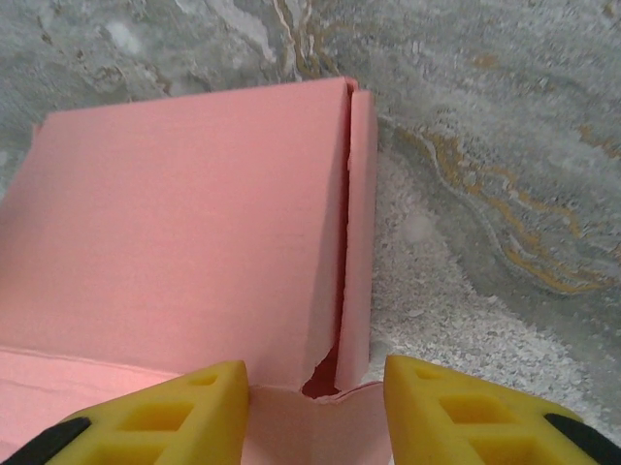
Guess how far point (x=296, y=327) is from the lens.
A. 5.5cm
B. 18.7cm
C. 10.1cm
C.
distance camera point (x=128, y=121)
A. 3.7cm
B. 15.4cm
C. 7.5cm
B.
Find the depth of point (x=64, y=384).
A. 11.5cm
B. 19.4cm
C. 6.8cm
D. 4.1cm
A.
